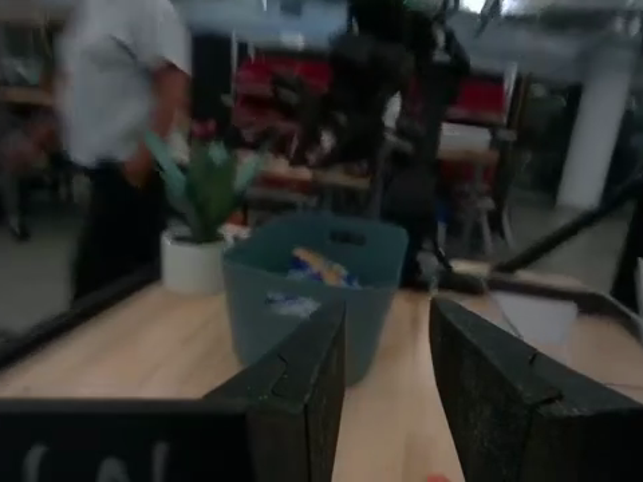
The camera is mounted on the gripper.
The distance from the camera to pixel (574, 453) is 2 in.
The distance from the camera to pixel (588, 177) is 166 in.
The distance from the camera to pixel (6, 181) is 131 in.
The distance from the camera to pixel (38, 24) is 145 in.
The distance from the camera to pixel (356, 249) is 26 in.
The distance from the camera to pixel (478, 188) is 102 in.
